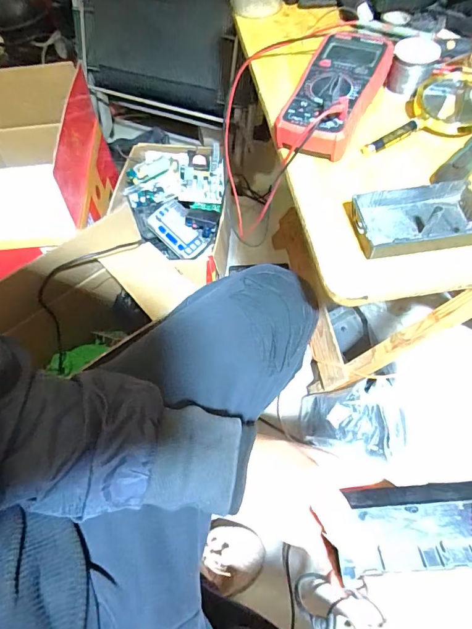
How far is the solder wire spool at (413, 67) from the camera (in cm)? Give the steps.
Edges: (421, 37), (405, 96)
Physical size: about 8.0 cm
Apparent size = sqrt((421 - 405)^2 + (96 - 37)^2) = 61 px
Focal length: about 410 px
Distance = focal length * physical size / apparent size = 410 * 8.0 / 61 = 53.8 cm
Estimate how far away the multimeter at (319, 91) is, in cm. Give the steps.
Edges: (370, 34), (303, 153)
Physical size: about 16.8 cm
Apparent size = sqrt((370 - 303)^2 + (153 - 34)^2) = 137 px
Distance = focal length * physical size / apparent size = 410 * 16.8 / 137 = 50.3 cm
